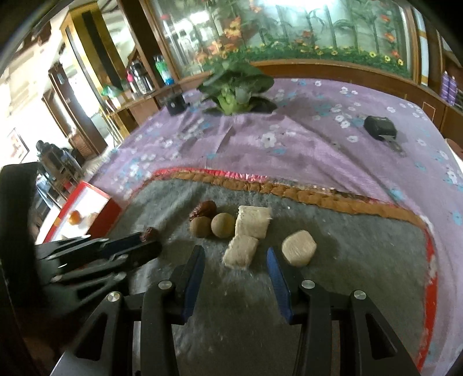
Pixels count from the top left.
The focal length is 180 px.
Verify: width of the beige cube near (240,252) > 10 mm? Yes
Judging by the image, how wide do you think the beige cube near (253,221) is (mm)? ~26 mm
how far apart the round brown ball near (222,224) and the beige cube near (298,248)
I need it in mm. ~67 mm
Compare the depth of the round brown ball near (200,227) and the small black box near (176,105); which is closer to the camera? The round brown ball
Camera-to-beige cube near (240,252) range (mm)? ~131 mm
